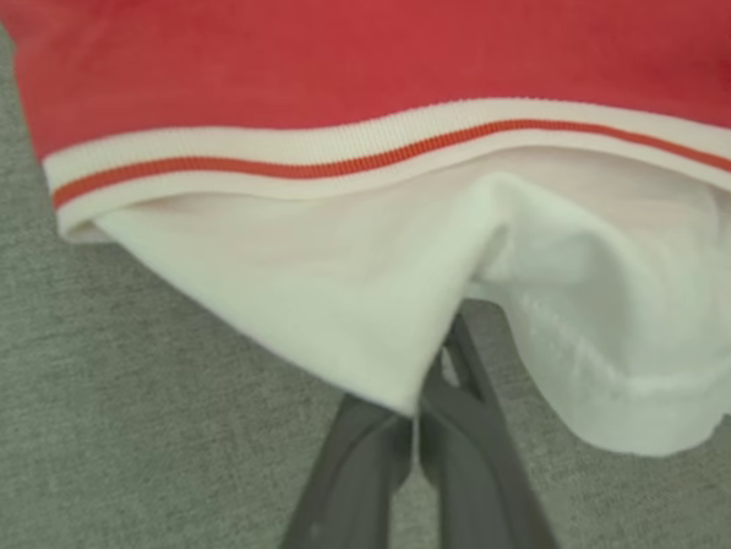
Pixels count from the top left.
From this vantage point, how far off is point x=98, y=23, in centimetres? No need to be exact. 12 cm
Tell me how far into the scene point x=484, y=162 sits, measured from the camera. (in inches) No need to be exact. 5 in
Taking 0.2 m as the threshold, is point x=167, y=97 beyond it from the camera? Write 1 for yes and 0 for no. 0
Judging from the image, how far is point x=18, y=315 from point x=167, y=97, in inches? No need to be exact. 2 in
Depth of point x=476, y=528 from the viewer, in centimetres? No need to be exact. 6 cm
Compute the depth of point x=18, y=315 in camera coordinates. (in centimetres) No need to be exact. 12 cm
